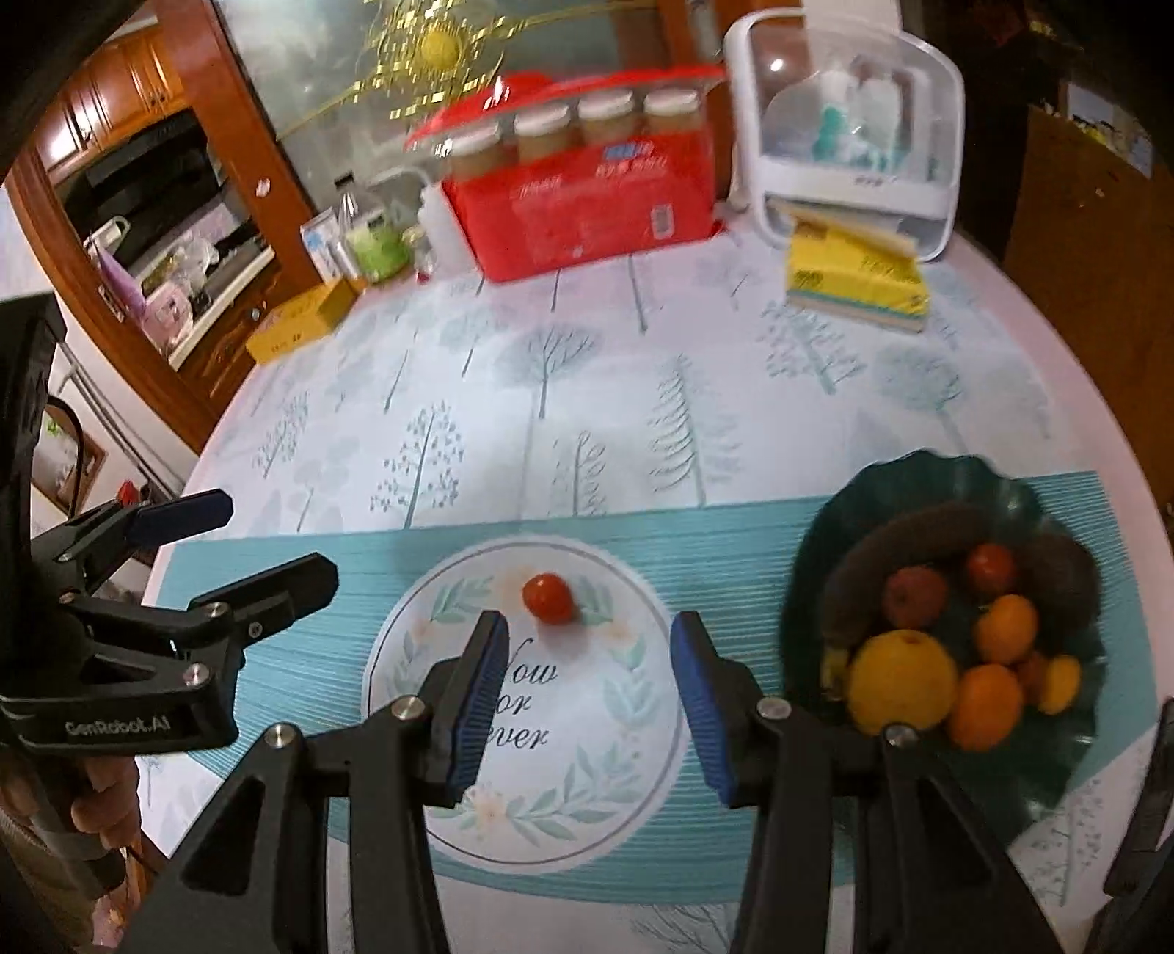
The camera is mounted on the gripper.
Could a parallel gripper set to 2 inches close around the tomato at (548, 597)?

yes

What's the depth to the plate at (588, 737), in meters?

0.21

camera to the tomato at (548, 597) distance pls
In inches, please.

9

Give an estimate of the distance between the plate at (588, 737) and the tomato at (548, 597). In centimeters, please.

8

